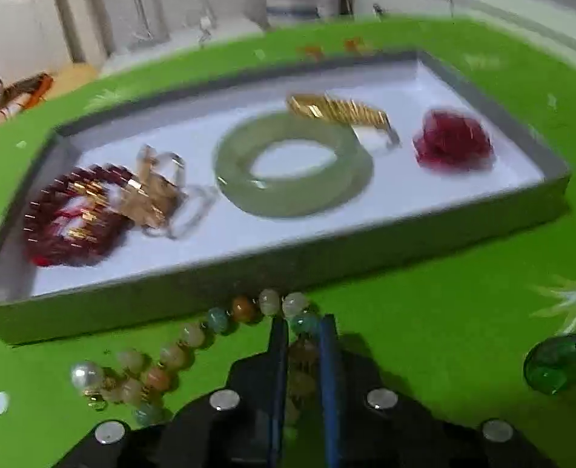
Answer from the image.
At what distance from the camera does the red flower brooch @ (454, 141) appear?
1: 120 mm
2: 182 mm
2
At what distance from the camera does the green pendant @ (556, 368) appear?
1: 16 mm
2: 53 mm
3: 29 mm
4: 97 mm
4
At what distance from the camera does the point at (64, 224) appear?
1: 299 mm
2: 193 mm
3: 464 mm
2
